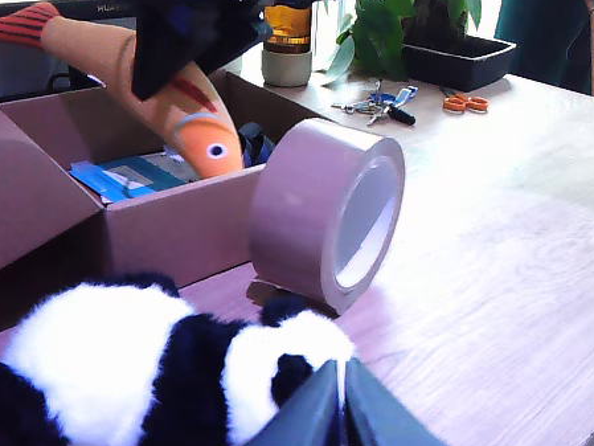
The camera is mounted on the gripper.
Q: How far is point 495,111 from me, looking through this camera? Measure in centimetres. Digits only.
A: 71.2
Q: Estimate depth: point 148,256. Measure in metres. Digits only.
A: 0.358
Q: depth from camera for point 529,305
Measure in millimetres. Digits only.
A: 376
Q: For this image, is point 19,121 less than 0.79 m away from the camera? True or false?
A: True.
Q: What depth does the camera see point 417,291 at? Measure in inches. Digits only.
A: 15.2
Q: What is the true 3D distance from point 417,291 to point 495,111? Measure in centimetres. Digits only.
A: 40.4
